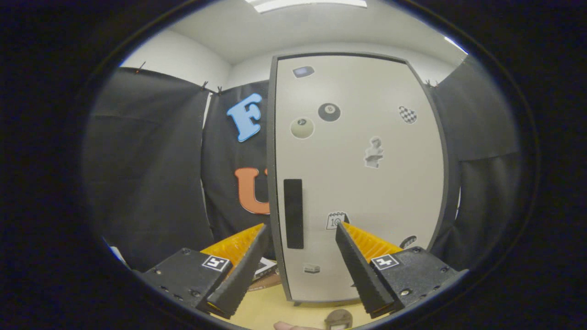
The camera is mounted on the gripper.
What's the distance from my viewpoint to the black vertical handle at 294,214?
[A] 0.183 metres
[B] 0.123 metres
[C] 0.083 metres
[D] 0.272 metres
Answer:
D
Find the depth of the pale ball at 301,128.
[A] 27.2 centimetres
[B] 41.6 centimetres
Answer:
A
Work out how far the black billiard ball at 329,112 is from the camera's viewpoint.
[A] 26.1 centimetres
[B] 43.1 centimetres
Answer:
A
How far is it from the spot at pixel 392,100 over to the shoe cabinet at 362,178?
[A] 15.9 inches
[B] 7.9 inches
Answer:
B
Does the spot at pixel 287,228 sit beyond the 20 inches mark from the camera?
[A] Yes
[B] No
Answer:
B
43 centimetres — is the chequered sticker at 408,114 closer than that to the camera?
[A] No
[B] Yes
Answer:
B
